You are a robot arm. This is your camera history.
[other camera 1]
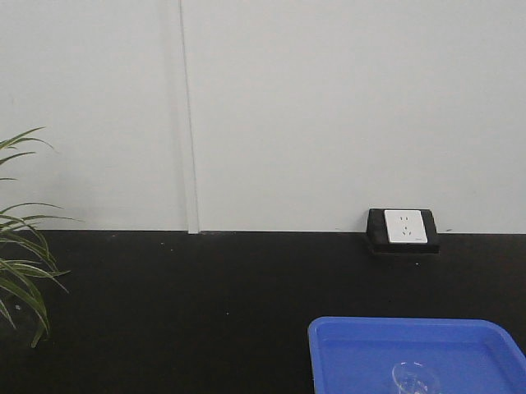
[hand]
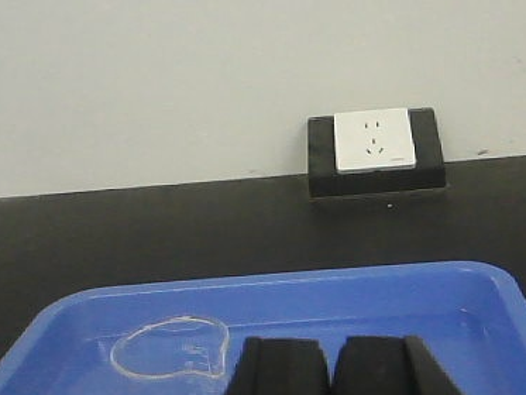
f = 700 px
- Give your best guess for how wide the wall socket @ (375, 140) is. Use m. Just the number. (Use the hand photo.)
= 0.086
